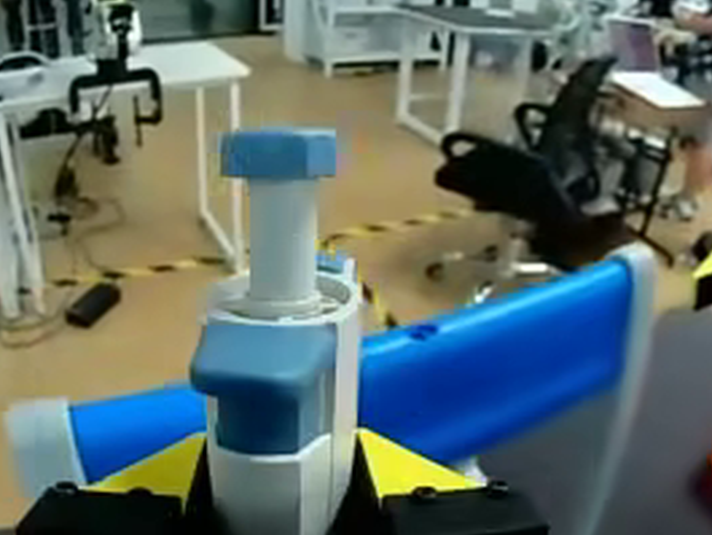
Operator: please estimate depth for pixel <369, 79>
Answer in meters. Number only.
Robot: 4.38
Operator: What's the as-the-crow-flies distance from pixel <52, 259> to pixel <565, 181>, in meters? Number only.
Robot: 1.83
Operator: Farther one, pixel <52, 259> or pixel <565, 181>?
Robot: pixel <52, 259>
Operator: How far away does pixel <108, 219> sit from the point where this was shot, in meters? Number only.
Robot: 2.26
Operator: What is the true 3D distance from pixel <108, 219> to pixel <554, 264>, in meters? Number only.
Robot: 1.86
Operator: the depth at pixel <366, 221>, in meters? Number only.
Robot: 2.43
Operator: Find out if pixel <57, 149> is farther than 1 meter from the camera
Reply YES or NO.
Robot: YES
